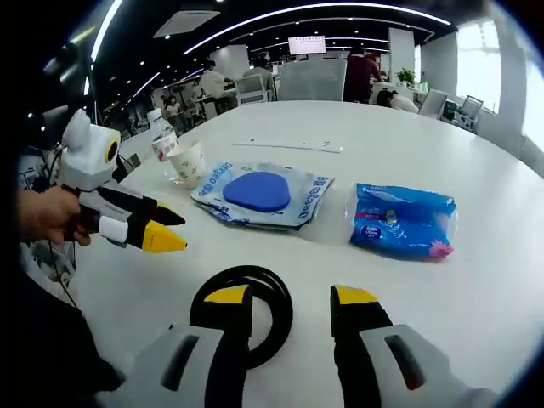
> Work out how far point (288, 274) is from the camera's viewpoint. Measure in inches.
7.3 in.
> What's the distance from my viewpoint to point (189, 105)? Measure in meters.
Maybe 3.855 m.
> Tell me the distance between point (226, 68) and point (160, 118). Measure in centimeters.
Best guess: 542.8 cm.
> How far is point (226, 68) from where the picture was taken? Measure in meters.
The camera is 3.797 m from point (226, 68).
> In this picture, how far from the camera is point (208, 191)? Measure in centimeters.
Approximately 29.6 cm.
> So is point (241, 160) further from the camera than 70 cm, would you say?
No.
